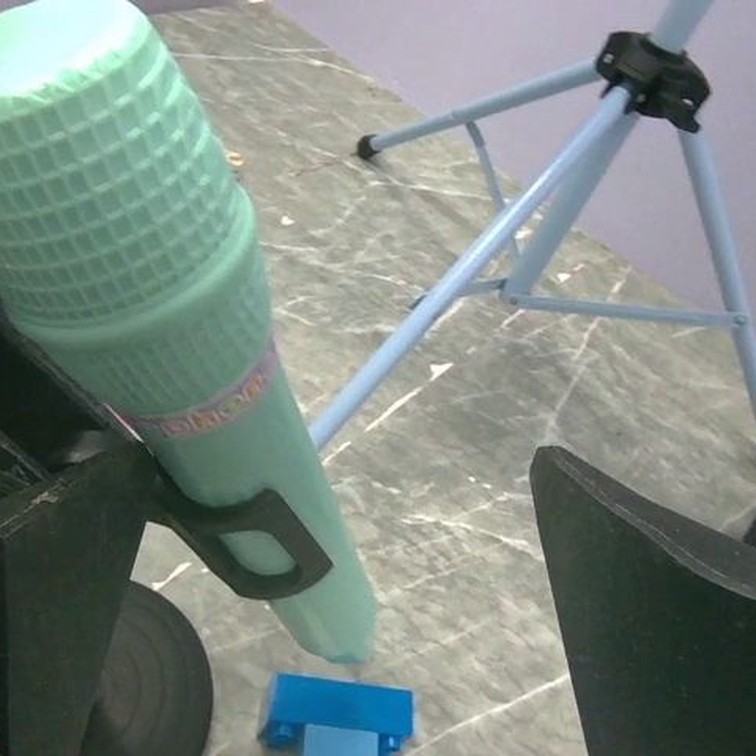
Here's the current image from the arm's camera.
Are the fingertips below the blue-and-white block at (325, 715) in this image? no
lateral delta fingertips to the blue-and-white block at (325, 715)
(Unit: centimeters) 1.1 to the left
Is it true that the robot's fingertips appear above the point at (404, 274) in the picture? no
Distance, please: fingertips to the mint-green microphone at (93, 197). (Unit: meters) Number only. 0.077
